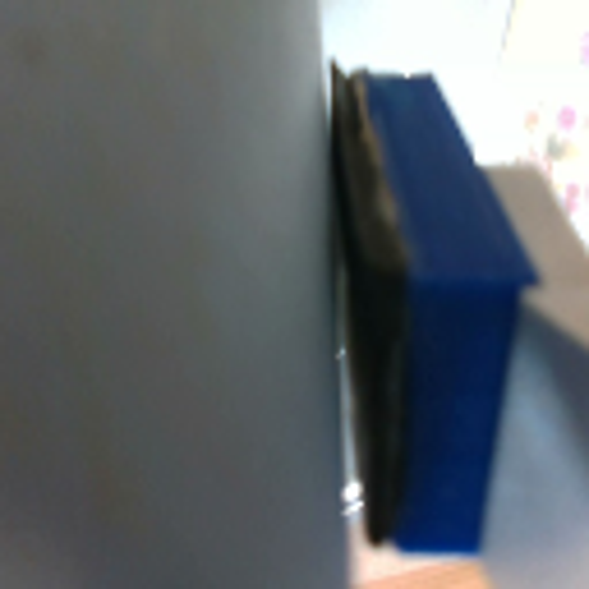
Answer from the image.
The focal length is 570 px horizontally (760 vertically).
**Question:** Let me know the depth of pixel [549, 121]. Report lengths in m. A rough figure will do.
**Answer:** 0.15

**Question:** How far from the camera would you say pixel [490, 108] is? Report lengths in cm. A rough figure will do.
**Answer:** 15

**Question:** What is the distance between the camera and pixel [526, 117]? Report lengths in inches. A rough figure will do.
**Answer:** 6

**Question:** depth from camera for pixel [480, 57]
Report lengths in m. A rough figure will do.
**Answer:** 0.14

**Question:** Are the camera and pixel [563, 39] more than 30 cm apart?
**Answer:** no

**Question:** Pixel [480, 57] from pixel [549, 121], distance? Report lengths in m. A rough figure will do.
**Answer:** 0.02

